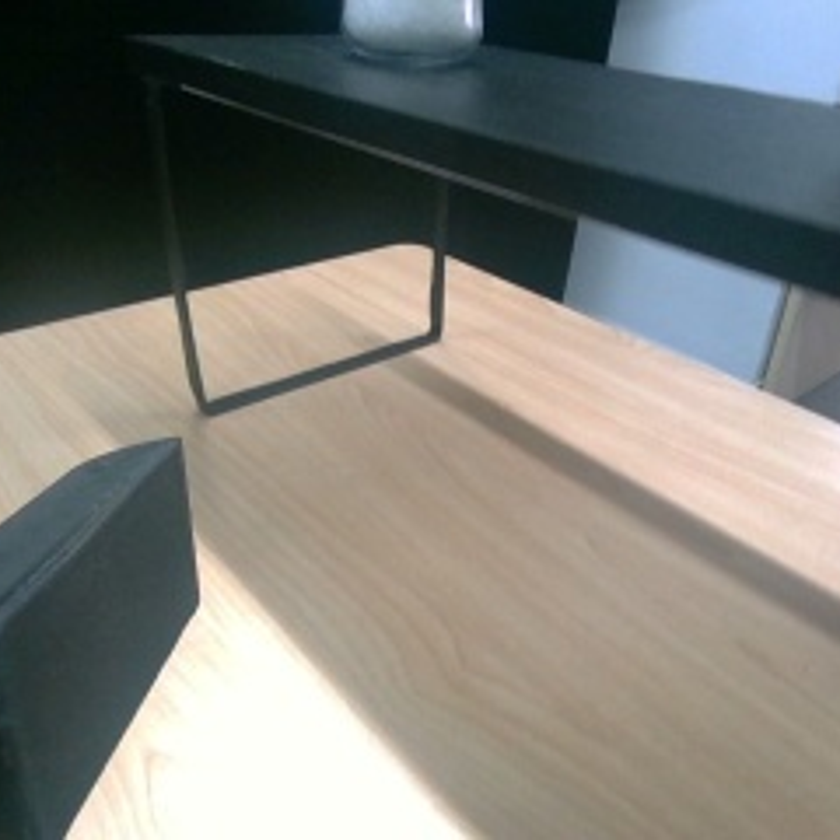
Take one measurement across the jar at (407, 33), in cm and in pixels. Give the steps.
Real span ≈ 7.6 cm
Opposite edges: (344, 33), (481, 33)
Span in the image = 481 - 344 = 137 px
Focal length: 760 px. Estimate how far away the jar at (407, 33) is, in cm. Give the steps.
Distance from the camera = focal length × real span / span in the image = 760 × 7.6 / 137 = 42.2 cm
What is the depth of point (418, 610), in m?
0.427
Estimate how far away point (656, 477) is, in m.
0.562
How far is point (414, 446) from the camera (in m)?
0.580
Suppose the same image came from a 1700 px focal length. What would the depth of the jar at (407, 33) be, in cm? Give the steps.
Distance from the camera = focal length × real span / span in the image = 1700 × 7.6 / 137 = 94.3 cm
